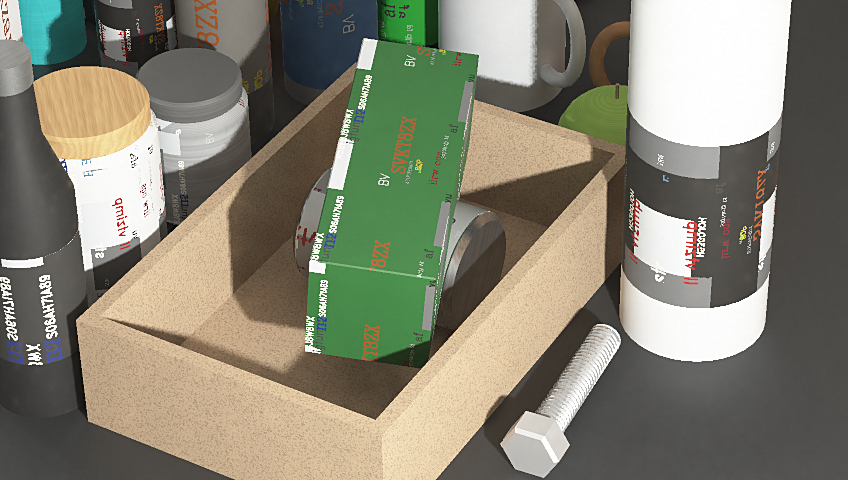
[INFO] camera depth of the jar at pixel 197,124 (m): 1.63
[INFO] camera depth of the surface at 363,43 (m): 1.58
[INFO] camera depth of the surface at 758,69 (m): 1.45
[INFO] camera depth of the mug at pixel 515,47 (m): 1.74
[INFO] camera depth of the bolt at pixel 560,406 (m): 1.50
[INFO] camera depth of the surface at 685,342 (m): 1.56
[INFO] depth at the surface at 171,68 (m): 1.65
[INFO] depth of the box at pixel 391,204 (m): 1.48
